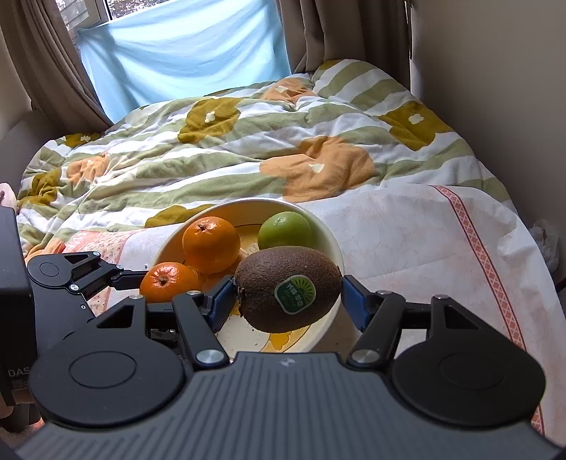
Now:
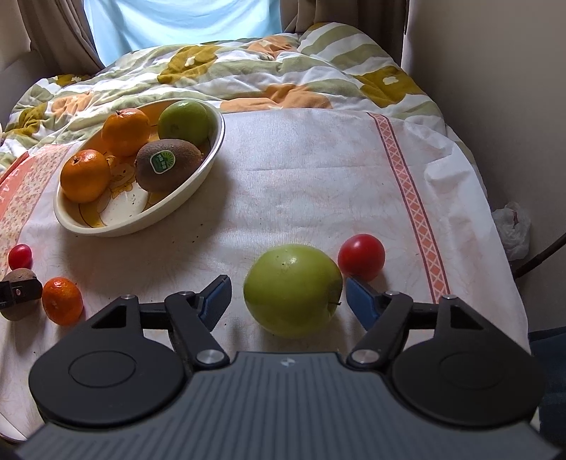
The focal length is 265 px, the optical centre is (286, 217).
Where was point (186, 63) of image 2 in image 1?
[206, 119]
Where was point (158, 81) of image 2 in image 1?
[180, 141]
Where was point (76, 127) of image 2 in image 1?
[99, 196]
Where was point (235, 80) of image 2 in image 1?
[266, 137]
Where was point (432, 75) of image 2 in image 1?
[446, 100]
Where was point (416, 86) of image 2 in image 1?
[441, 121]
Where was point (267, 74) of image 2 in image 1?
[298, 127]
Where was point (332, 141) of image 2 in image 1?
[421, 232]
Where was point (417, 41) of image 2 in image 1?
[425, 66]
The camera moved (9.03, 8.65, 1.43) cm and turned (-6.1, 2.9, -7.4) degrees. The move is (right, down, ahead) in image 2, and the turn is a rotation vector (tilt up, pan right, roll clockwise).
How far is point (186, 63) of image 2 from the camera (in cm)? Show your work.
Same point in image 1: (206, 119)
Lens distortion: too large to triangulate
Estimated depth ≈ 79.4 cm
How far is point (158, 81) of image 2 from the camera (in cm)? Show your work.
Same point in image 1: (180, 141)
Lens distortion: too large to triangulate
Estimated depth ≈ 78.8 cm
